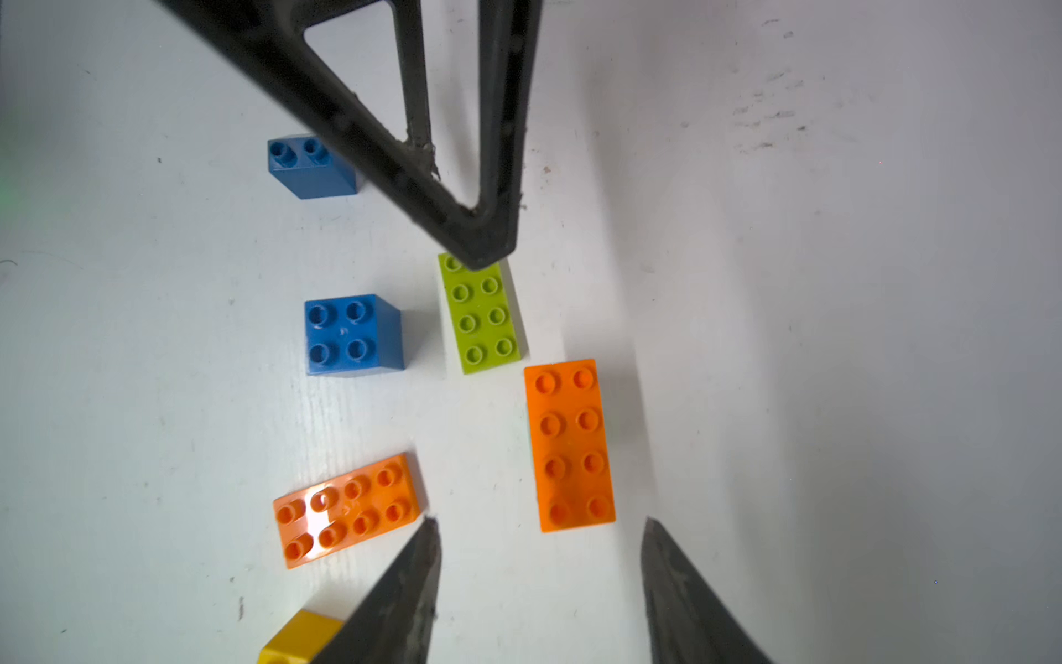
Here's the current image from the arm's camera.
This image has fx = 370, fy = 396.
How far from the camera would you say the orange lego brick at [569, 448] is? No need to be exact. Approx. 6 inches.
